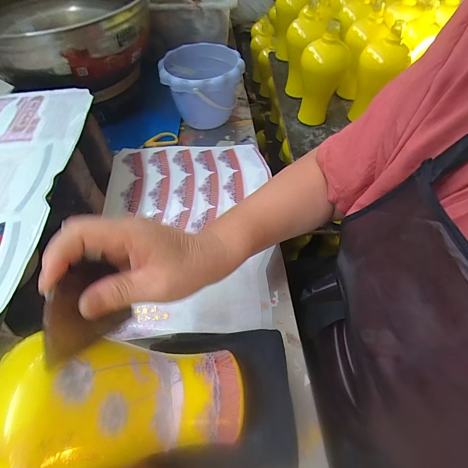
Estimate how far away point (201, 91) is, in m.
0.505
